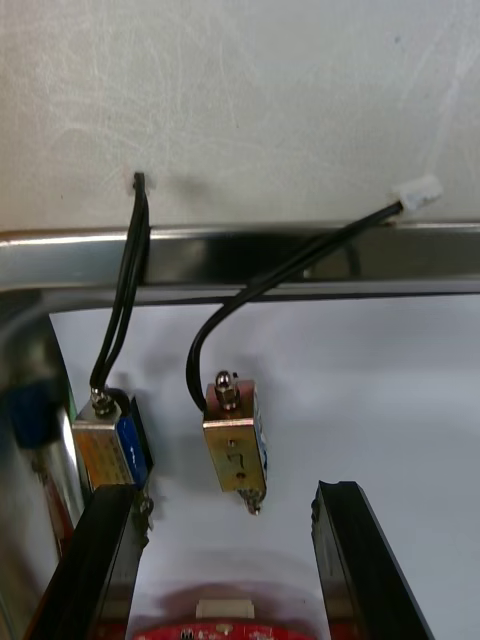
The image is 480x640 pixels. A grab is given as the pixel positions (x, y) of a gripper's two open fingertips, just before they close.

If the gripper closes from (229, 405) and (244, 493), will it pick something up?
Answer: No

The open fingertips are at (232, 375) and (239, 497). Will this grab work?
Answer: No

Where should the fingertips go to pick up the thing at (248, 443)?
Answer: [[177, 454], [296, 440]]

